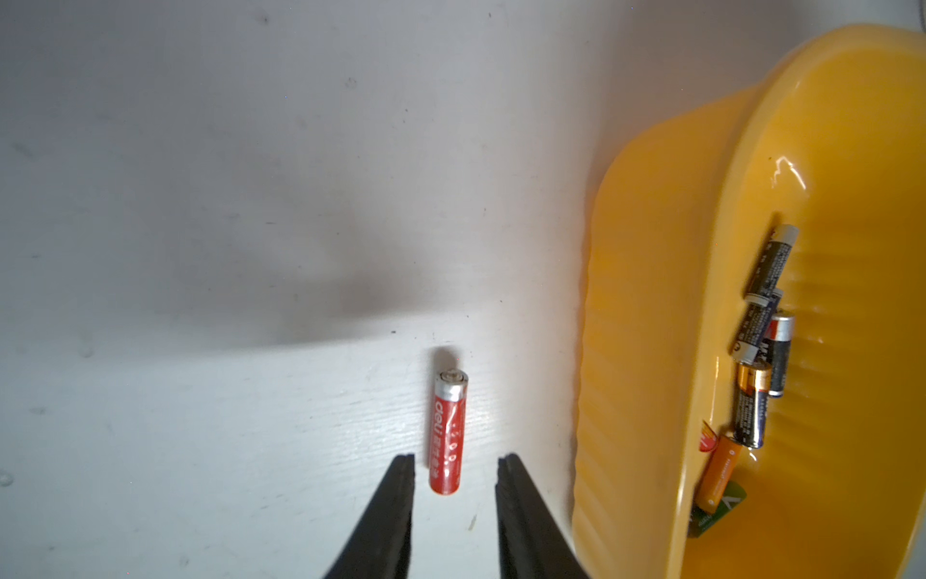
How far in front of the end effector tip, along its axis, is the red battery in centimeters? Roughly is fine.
3 centimeters
